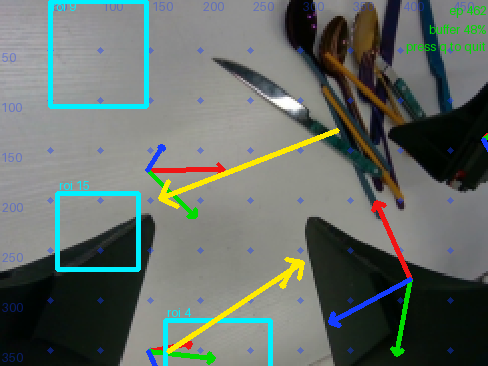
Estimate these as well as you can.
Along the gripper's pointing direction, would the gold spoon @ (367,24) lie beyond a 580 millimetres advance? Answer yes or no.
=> no
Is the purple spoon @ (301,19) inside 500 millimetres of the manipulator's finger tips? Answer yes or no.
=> yes
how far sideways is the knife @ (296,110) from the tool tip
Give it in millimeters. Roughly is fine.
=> right by 62
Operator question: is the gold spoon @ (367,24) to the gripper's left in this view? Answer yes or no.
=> no
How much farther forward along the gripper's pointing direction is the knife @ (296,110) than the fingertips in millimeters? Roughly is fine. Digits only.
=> 173
